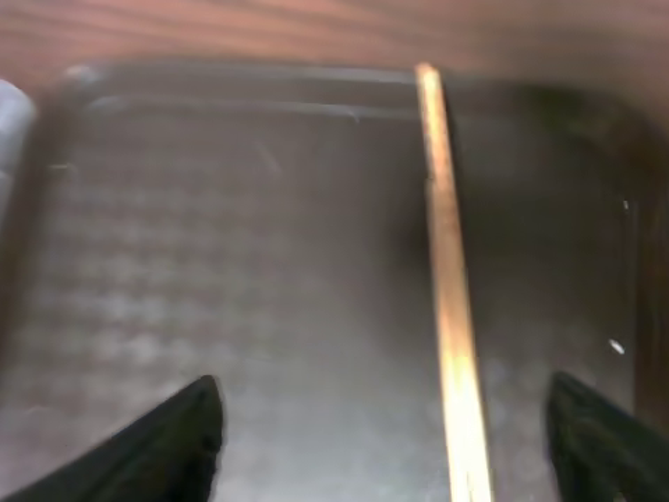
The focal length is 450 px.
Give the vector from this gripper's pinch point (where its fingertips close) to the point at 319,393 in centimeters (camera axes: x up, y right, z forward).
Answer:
(-2.6, -1.4, 9.8)

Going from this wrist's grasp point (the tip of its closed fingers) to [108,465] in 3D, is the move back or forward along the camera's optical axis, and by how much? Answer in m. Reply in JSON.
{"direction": "back", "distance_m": 0.031}

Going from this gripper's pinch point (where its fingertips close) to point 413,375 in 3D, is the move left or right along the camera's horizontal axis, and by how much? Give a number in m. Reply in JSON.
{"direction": "right", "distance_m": 0.025}

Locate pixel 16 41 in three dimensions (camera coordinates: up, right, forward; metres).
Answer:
(0.112, -0.170, 0.256)

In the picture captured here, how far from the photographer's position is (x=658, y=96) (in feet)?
0.63

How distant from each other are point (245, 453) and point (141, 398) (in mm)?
53

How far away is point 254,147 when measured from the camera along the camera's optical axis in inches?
8.69

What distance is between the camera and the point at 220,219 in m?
0.22

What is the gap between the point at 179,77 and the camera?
23.0 cm

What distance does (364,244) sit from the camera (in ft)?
0.66

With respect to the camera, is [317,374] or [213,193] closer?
[317,374]

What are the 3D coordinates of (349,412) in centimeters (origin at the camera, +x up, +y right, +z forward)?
(-6.7, 0.7, 19.0)

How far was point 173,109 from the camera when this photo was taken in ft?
0.76

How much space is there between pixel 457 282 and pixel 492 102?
0.09 m

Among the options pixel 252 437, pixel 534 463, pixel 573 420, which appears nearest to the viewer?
pixel 573 420

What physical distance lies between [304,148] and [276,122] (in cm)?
2.0

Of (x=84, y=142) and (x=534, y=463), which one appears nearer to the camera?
(x=534, y=463)

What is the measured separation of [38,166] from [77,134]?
2.4cm

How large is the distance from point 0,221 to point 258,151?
0.405 feet

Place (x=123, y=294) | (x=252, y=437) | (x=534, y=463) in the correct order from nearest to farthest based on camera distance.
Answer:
(x=534, y=463)
(x=252, y=437)
(x=123, y=294)

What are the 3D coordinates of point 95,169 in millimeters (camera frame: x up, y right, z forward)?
(40, -117, 232)

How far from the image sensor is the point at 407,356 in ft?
0.62

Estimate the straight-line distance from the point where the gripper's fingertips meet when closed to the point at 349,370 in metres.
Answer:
0.10

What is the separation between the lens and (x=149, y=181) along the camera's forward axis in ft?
0.74

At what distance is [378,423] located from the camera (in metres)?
0.19

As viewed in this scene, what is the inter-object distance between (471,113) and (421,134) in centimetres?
2.5
